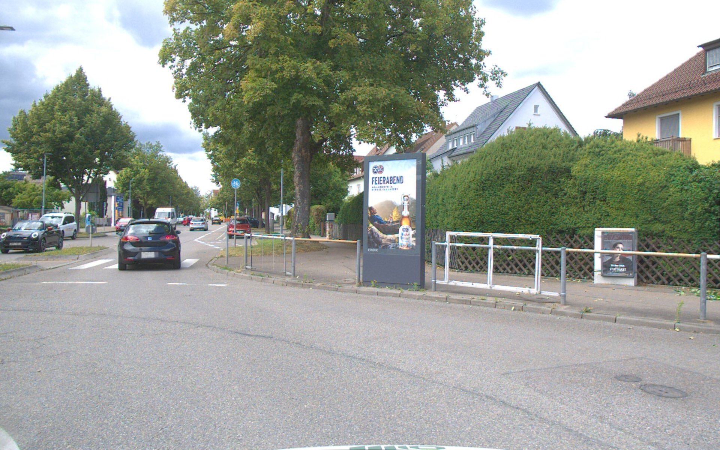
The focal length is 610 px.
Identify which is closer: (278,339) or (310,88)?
(278,339)

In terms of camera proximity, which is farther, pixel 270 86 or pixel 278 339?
pixel 270 86

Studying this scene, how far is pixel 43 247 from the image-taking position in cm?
2701

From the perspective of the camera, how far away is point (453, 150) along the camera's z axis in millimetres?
55121

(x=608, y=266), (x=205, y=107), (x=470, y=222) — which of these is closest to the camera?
(x=608, y=266)

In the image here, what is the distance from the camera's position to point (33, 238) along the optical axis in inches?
1059

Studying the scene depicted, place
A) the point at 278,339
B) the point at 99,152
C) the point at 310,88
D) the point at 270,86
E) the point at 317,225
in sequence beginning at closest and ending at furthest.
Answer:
1. the point at 278,339
2. the point at 270,86
3. the point at 310,88
4. the point at 317,225
5. the point at 99,152

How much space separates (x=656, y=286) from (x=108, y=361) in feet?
33.3

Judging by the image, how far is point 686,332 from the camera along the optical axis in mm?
7961

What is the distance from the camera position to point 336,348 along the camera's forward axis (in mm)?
7210

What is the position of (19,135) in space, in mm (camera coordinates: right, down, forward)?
(-27048, -6377, 47269)

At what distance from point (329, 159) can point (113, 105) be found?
2750 centimetres

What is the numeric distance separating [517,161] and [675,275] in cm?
398

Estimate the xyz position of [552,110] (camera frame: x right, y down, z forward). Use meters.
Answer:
(15.80, -8.98, 51.27)

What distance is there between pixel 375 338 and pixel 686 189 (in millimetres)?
7799

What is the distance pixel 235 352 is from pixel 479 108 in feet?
183

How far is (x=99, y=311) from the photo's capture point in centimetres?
987

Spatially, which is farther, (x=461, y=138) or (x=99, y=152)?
(x=461, y=138)

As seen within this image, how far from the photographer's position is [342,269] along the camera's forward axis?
51.2ft

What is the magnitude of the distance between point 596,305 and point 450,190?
6125mm

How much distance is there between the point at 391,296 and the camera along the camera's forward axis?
11489mm

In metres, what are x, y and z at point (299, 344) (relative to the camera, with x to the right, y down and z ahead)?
(-0.82, 1.44, 7.45)

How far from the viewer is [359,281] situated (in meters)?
12.7
